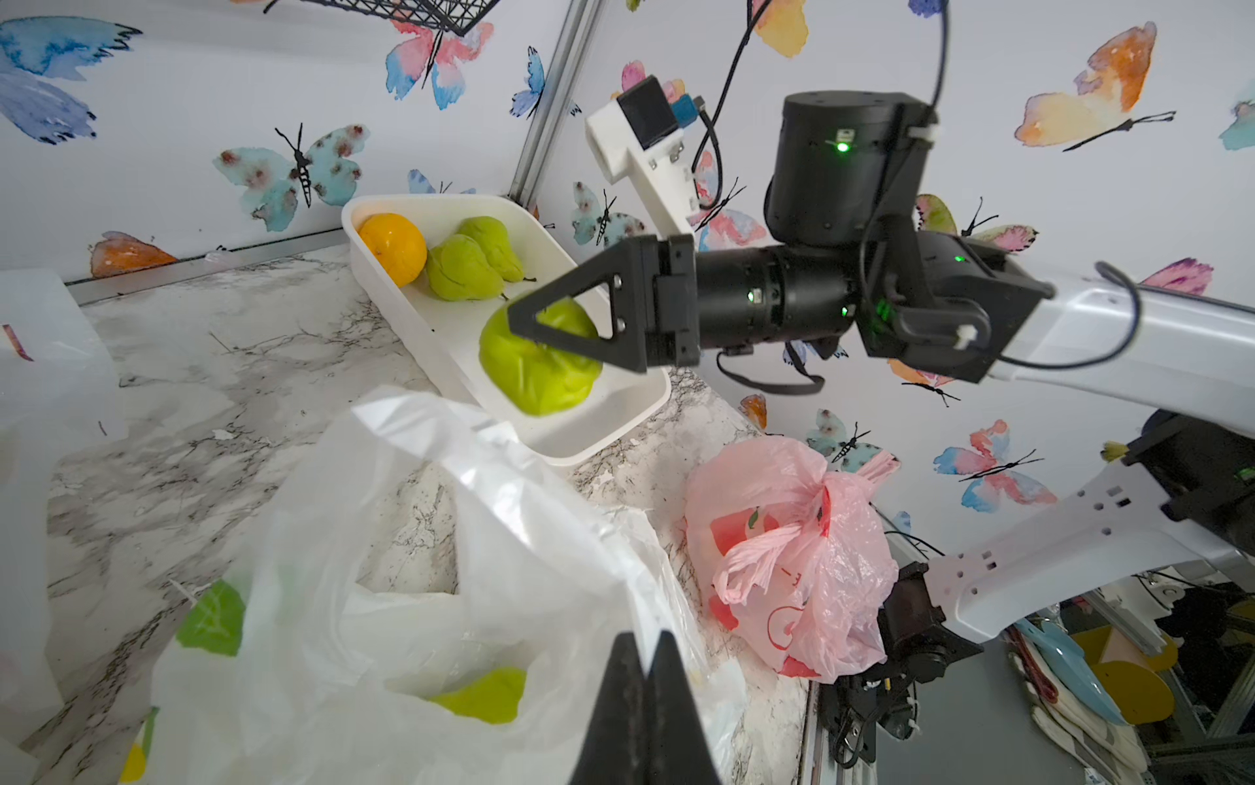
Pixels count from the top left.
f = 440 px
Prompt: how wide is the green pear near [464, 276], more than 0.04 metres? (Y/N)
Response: Y.

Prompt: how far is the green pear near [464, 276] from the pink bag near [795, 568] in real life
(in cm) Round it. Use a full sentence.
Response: Measured point to point, the pink bag near [795, 568] and the green pear near [464, 276] are 45 centimetres apart.

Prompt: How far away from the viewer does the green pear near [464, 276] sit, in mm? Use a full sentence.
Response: Looking through the camera, the green pear near [464, 276] is about 506 millimetres away.

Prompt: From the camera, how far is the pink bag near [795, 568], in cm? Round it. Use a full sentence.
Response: The z-distance from the camera to the pink bag near [795, 568] is 40 centimetres.

